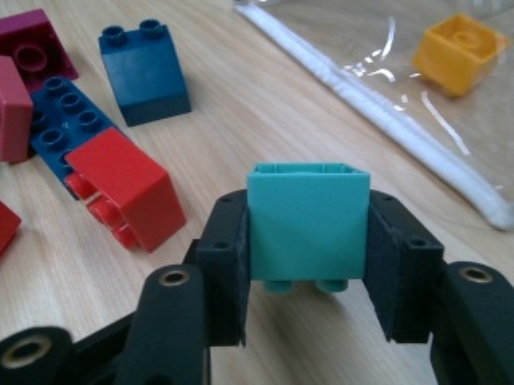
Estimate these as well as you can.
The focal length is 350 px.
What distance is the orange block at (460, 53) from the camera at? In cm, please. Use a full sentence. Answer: Relative to the camera, the orange block at (460, 53) sits at a depth of 16.0 cm.
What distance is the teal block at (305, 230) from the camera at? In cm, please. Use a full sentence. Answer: Relative to the camera, the teal block at (305, 230) sits at a depth of 8.7 cm.
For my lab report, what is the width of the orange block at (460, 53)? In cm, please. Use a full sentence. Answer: The width across the orange block at (460, 53) works out to 3.3 cm.
